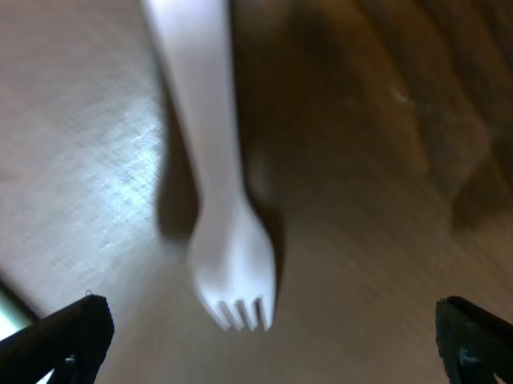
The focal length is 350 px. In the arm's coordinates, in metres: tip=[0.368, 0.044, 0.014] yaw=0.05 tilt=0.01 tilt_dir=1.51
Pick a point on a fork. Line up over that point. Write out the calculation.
Fork: pixel (230, 244)
Spot straight below the gripper: (265, 268)
Offset right in the picture ~ -0.011 m
Offset up in the picture ~ 0.009 m
Picture right, in the arm's axes = (cos(yaw), sin(yaw)) = (cos(0.05), sin(0.05)) = (0.999, 0.050)
Picture up, in the arm's axes = (-sin(yaw), cos(yaw)) = (-0.050, 0.999)
Move = offset right * picture right + offset up * picture up = -0.011 * (0.999, 0.050) + 0.009 * (-0.050, 0.999) = (-0.011, 0.008) m
New position = tip + move = (0.368, 0.044) + (-0.011, 0.008) = (0.357, 0.052) m
Distance to move = sqrt((-0.011)**2 + 0.008**2) = 0.014 m
Lined up before moving (within 0.02 m)? 0.014 < 0.02, so yes
